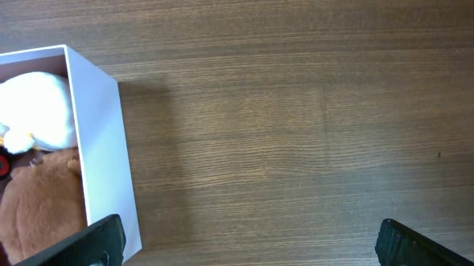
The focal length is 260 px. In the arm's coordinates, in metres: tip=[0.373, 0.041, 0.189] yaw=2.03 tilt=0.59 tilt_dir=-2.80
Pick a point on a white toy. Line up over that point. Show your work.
White toy: at (36, 110)
Going straight down, the gripper lands at: (241, 191)
Offset right in the image ≈ -0.177 m
Offset up in the image ≈ 0.071 m
Image right, in the arm's axes = (cos(yaw), sin(yaw)) = (cos(2.03), sin(2.03)) = (-0.443, 0.896)
Image up, in the arm's axes = (-sin(yaw), cos(yaw)) = (-0.896, -0.443)
Move = offset right × image right + offset up × image up = -0.177 × (-0.443, 0.896) + 0.071 × (-0.896, -0.443) = (0.015, -0.190) m
New position = tip + move = (0.373, 0.041) + (0.015, -0.190) = (0.388, -0.149) m
Length of the move = √(0.015² + (-0.190)²) = 0.191 m
Lined up to begin with (within 0.02 m)? 0.191 ≥ 0.02, so no
